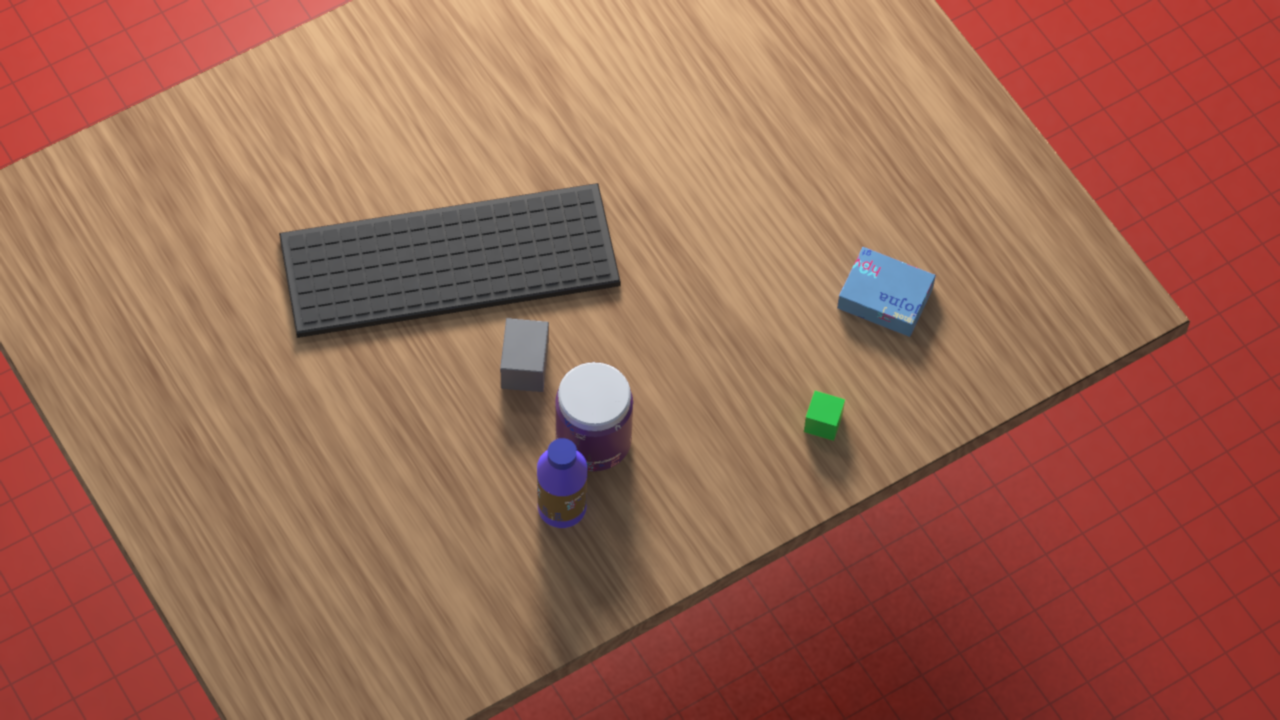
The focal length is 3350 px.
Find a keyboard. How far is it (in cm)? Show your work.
Pixel: (448, 260)
Edges: (288, 285), (609, 234)
Size in pixels = sqrt((609 - 288)**2 + (285 - 234)**2) = 325 px
Actual size ~ 35.6 cm
Distance from the camera = focal length * actual size / size in pixels = 3350 * 35.6 / 325 = 367.0 cm
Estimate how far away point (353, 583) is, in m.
3.491
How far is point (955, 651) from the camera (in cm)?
426.6
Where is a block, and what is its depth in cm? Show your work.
Pixel: (524, 355)
Edges: (520, 389), (528, 320)
Size in pixels = sqrt((528 - 520)**2 + (389 - 320)**2) = 69 px
Actual size ~ 7.5 cm
Distance from the camera = focal length * actual size / size in pixels = 3350 * 7.5 / 69 = 364.1 cm
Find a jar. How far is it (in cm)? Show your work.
Pixel: (595, 414)
Edges: (594, 363), (594, 470)
Size in pixels = 470 - 363 = 107 px
Actual size ~ 11.8 cm
Distance from the camera = focal length * actual size / size in pixels = 3350 * 11.8 / 107 = 369.4 cm
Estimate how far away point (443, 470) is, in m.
3.558
